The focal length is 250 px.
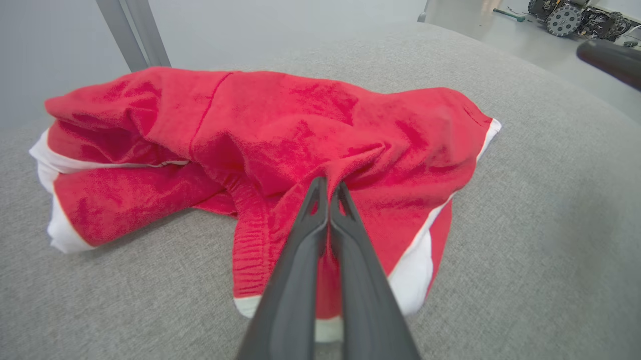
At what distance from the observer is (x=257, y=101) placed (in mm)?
134

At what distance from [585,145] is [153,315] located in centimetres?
42.0

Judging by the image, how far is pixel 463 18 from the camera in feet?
6.911

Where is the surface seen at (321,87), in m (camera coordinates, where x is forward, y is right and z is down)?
(0.158, 0.001, -0.055)

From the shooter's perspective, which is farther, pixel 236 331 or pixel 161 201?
pixel 161 201

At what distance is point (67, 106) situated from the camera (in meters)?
0.115

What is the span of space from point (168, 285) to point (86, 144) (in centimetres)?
8.9

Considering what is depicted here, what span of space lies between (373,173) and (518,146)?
20.8cm

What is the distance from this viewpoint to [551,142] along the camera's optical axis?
252mm

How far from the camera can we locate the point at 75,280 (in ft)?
0.412

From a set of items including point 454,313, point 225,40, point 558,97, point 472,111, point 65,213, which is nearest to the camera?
point 65,213

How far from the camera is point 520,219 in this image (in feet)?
0.597

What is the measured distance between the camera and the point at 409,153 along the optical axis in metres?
0.146

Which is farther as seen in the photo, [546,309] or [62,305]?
[546,309]

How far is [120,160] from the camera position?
0.450 feet

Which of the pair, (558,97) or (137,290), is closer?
(137,290)

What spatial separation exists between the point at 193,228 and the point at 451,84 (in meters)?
0.325

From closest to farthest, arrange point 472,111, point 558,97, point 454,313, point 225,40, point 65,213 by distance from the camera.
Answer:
point 65,213, point 454,313, point 472,111, point 558,97, point 225,40

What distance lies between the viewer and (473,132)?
0.712ft

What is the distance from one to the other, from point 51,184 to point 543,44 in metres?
2.830

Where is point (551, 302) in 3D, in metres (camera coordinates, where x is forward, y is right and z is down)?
(0.148, 0.148, 0.085)

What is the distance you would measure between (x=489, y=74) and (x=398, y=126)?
11.36 inches

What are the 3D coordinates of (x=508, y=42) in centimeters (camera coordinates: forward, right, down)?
(182.4, 145.5, -99.8)
